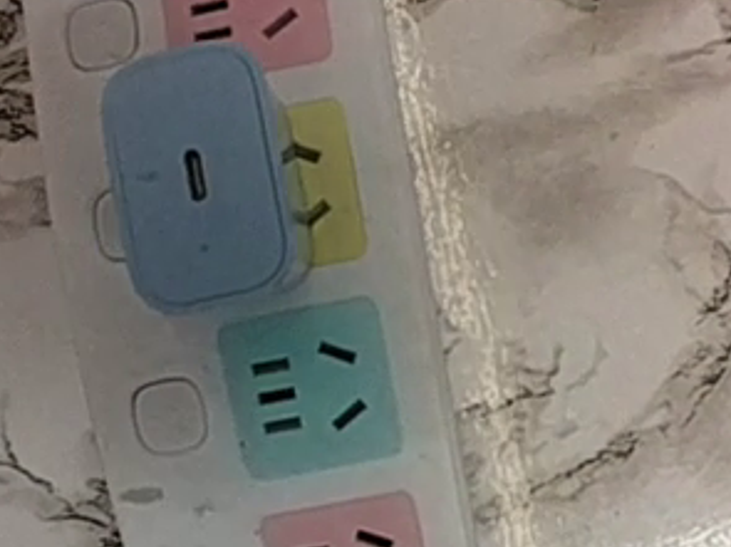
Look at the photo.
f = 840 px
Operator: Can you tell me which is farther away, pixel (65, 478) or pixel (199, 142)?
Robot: Pixel (65, 478).
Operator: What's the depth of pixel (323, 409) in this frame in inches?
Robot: 6.8 inches.
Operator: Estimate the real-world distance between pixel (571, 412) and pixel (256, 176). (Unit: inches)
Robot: 4.4 inches.
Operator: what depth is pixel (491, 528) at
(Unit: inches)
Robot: 8.0 inches.
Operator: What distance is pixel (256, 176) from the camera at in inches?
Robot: 5.2 inches.
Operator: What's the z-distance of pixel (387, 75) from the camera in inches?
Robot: 6.8 inches.
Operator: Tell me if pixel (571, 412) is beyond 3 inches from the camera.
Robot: Yep.
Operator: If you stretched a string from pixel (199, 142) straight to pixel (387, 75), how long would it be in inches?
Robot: 2.2 inches.
